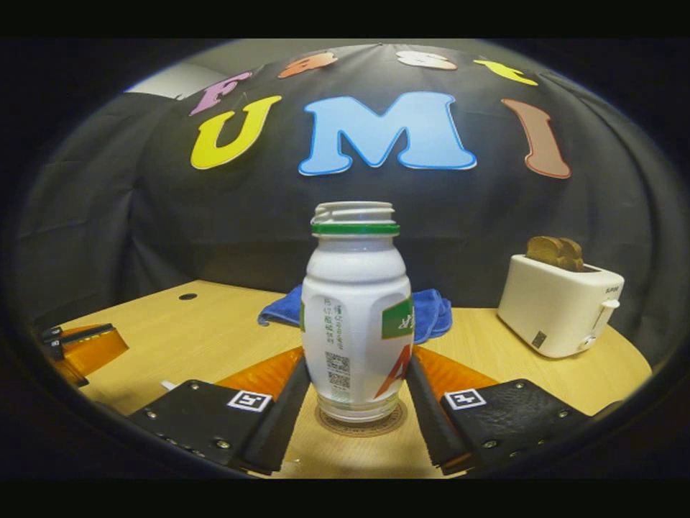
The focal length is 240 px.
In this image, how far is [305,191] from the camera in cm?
50.0

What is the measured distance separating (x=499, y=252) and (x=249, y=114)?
73.4 cm

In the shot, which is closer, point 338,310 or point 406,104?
point 338,310

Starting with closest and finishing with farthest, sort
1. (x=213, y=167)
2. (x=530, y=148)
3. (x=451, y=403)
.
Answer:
(x=451, y=403) < (x=530, y=148) < (x=213, y=167)

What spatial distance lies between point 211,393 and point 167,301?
603 mm

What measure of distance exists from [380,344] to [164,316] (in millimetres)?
545

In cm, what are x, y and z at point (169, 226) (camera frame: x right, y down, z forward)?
(-49.1, -10.5, 50.0)

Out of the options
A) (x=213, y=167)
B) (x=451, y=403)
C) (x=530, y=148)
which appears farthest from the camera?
(x=213, y=167)

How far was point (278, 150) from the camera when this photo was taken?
0.500 m

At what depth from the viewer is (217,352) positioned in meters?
0.286

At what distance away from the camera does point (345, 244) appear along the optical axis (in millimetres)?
86

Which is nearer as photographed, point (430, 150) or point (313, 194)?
point (430, 150)

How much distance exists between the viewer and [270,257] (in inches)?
21.88

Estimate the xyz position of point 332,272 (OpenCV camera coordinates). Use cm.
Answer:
(-0.5, 0.6, 8.6)

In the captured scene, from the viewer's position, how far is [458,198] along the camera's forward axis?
40.2cm

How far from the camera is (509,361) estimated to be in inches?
8.95

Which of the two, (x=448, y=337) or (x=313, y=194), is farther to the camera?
(x=313, y=194)

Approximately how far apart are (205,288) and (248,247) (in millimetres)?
203

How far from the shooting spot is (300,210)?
51.4 cm

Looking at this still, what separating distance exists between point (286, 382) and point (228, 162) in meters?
0.601

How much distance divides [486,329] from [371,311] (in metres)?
0.365

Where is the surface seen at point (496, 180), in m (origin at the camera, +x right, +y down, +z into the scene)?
(0.303, -0.184, 0.366)

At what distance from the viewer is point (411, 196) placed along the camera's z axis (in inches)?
16.94
